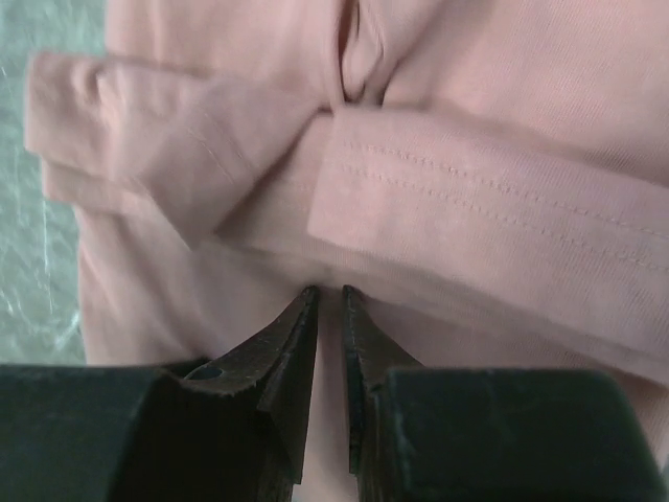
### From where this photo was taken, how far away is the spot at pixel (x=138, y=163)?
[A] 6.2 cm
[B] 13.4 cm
[B]

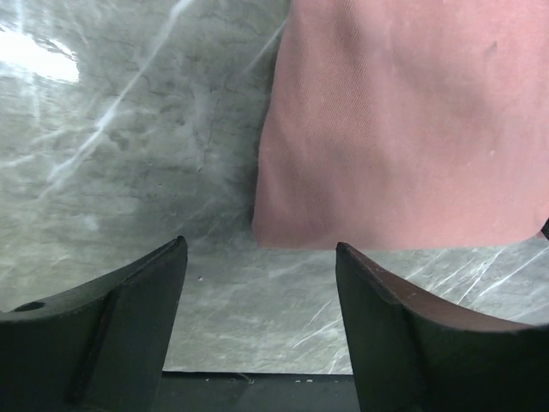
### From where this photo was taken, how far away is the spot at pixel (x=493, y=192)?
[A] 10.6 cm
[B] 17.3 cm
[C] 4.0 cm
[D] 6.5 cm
[B]

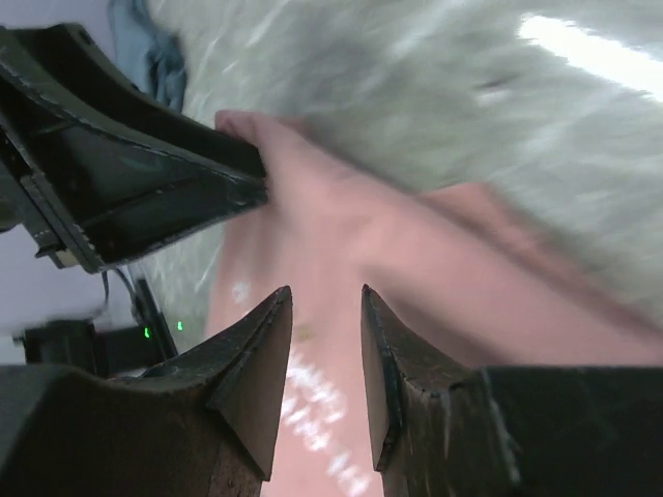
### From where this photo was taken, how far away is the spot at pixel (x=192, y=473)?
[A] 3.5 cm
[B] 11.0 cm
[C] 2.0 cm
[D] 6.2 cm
[D]

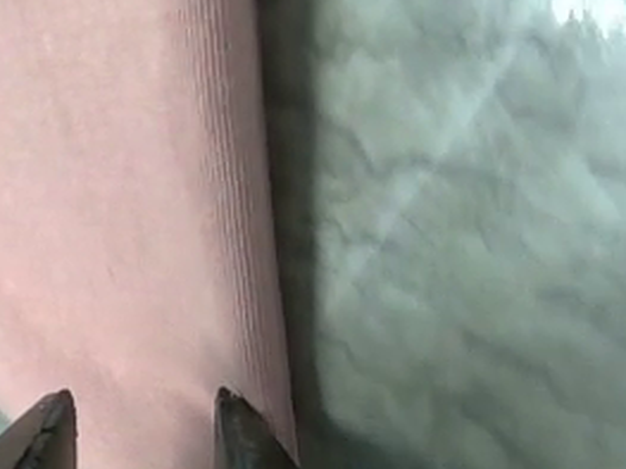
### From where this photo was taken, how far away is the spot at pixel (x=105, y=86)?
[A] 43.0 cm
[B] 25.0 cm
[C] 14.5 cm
[C]

